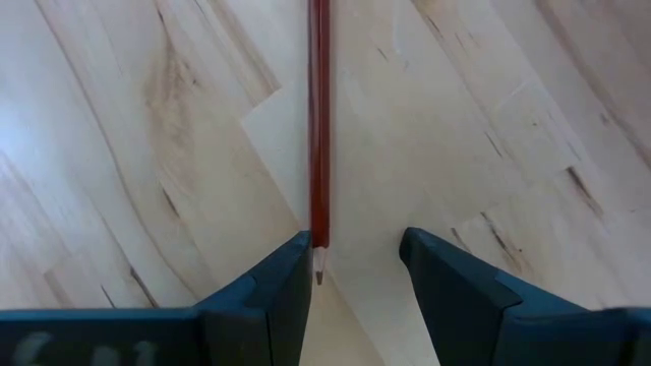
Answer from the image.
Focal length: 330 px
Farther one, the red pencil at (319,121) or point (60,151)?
point (60,151)
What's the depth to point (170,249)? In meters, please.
0.133
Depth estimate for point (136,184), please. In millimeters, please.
132
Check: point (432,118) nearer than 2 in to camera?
No.
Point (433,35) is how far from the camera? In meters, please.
0.100
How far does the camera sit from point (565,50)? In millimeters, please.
92
